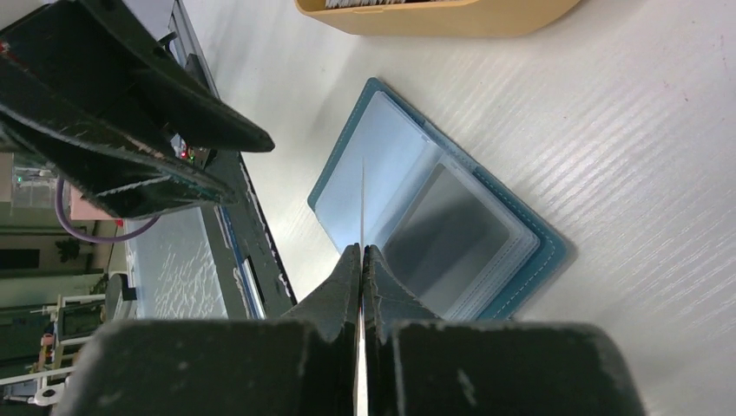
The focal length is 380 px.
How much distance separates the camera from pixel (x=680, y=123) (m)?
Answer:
I'd estimate 0.124 m.
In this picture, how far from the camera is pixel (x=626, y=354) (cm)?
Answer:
Approximately 13.1 cm.
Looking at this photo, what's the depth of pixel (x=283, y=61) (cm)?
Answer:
Pixel (x=283, y=61) sits about 34.3 cm away.
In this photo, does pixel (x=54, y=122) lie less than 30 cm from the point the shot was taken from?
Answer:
Yes.
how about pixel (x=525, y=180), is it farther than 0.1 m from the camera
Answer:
Yes.
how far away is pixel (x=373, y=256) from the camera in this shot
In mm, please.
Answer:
126 mm, roughly.
